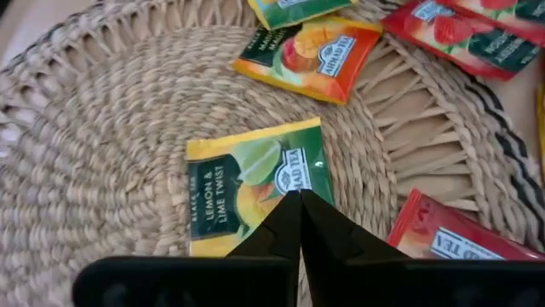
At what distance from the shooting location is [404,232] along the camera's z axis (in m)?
0.120

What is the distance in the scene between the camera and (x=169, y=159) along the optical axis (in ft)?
0.527

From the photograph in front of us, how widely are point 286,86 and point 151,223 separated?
0.354 ft

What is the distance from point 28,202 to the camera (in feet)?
0.549

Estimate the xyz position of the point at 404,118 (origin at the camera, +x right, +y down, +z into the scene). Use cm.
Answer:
(6.9, -2.1, 14.6)

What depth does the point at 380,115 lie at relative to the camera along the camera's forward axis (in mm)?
149

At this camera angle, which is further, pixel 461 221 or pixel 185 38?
pixel 185 38

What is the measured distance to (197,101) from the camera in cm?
17.4

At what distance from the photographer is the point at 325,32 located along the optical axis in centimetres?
17.4

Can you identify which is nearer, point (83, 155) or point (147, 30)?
point (83, 155)

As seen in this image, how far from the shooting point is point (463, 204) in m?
0.125

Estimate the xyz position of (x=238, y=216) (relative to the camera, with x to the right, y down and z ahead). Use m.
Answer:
(-0.018, 0.029, 0.138)

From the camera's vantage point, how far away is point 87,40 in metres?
0.216

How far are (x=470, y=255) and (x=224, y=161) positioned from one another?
121 mm

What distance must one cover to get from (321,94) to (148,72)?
4.81 inches

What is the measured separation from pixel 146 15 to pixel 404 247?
237 mm
